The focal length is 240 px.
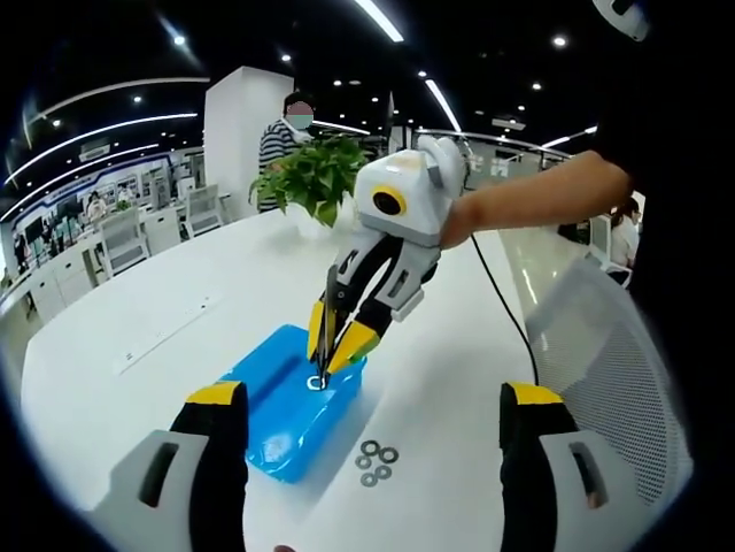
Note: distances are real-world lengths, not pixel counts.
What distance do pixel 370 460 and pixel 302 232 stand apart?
0.735 m

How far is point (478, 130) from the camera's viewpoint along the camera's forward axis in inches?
187.76

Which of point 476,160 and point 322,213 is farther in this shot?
point 476,160

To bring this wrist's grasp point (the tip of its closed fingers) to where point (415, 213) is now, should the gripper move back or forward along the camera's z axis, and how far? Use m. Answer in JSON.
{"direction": "forward", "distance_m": 0.055}

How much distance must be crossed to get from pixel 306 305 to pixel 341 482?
32.1 centimetres

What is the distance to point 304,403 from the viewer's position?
0.247 m

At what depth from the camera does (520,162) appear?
15.292 ft

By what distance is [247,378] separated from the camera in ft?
0.779

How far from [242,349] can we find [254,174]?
3104mm

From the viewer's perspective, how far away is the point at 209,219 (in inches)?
88.11

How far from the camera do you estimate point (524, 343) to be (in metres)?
0.338

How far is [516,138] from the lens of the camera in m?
4.498

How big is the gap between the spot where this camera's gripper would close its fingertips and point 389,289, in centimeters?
9.1

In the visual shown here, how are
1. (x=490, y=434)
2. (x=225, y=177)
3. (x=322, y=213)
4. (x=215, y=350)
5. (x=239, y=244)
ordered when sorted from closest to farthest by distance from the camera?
(x=490, y=434)
(x=215, y=350)
(x=322, y=213)
(x=239, y=244)
(x=225, y=177)

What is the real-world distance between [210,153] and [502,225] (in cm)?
381.2

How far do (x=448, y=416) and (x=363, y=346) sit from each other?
154 mm

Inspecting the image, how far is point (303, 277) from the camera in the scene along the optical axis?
53.6cm

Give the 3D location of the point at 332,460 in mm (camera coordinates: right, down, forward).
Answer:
(-40, 180, 187)

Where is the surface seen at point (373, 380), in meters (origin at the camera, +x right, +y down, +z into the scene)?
(0.001, 0.130, 0.289)

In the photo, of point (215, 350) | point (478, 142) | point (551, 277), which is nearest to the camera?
point (215, 350)

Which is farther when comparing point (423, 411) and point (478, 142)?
point (478, 142)

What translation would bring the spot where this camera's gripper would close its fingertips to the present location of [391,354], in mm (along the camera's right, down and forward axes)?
(22, 50, 215)

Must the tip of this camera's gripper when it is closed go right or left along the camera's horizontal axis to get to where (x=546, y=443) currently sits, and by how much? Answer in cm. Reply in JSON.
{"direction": "right", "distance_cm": 5.2}

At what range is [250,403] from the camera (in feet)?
0.765

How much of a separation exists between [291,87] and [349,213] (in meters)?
3.288

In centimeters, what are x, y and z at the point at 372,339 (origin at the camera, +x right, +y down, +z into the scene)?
(0.0, 4.6, 17.7)

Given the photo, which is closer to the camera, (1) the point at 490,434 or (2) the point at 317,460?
(2) the point at 317,460
